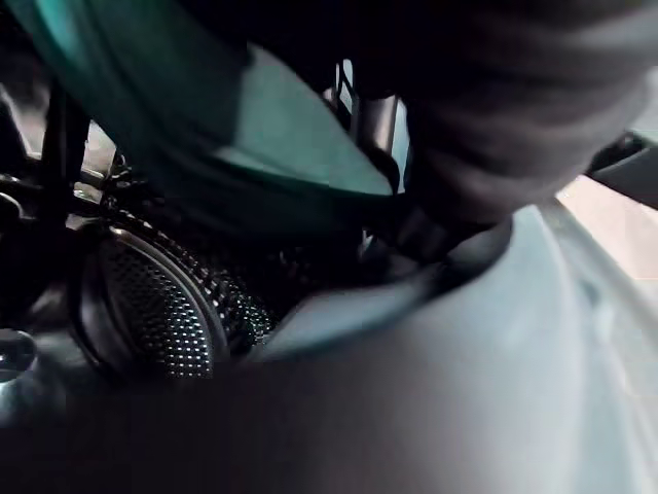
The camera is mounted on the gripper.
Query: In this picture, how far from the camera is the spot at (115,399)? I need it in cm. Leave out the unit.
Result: 7.3
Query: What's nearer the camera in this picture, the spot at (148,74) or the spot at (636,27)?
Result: spot at (636,27)
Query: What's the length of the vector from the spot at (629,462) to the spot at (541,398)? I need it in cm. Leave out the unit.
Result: 4.3
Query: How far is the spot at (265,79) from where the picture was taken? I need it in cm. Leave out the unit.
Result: 6.7
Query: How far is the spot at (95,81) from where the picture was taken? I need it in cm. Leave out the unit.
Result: 7.1
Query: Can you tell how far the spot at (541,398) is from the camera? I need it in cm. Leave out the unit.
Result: 5.8
